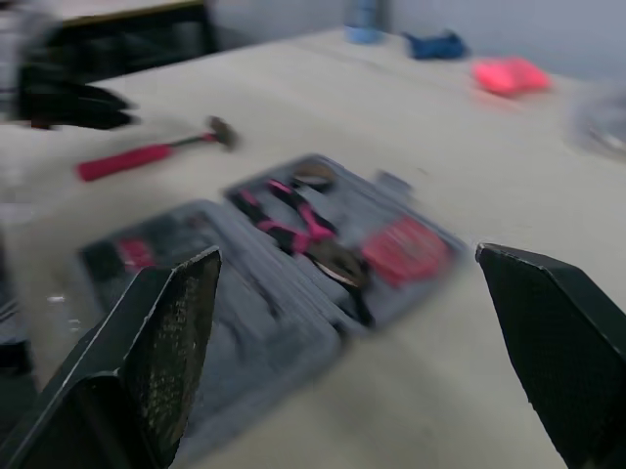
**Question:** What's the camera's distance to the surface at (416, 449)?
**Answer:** 196 mm

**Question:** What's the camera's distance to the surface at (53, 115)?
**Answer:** 378 mm

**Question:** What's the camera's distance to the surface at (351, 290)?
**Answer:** 265 mm

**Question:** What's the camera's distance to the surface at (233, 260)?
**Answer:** 299 mm

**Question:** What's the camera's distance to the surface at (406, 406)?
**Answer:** 214 mm

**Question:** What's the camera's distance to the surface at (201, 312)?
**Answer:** 85 mm

